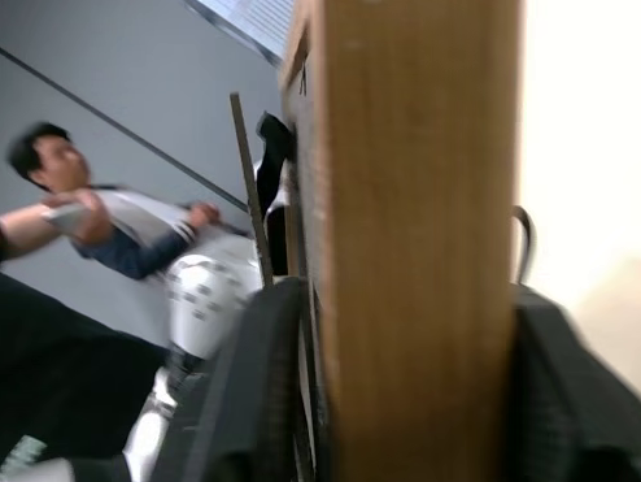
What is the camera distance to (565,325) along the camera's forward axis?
7.0 centimetres

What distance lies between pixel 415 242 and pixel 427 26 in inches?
1.02

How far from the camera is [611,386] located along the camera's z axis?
0.201ft

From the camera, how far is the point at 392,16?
61 mm

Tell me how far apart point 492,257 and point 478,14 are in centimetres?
3.0

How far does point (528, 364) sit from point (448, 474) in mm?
19

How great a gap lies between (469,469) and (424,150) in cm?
4.4

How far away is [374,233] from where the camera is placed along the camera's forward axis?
2.45 inches

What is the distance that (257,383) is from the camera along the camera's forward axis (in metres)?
0.064

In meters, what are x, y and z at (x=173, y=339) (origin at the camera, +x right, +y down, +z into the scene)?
(-0.098, 0.066, 0.344)

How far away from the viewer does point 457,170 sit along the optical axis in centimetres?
6.3

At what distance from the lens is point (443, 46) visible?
6.1 cm

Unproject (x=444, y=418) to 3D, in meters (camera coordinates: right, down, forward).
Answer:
(0.016, 0.023, 0.067)

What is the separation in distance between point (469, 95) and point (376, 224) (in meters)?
0.019

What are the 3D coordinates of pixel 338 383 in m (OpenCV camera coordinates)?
(0.002, 0.018, 0.065)

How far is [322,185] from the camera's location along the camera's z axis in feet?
0.208

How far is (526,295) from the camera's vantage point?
3.04 inches
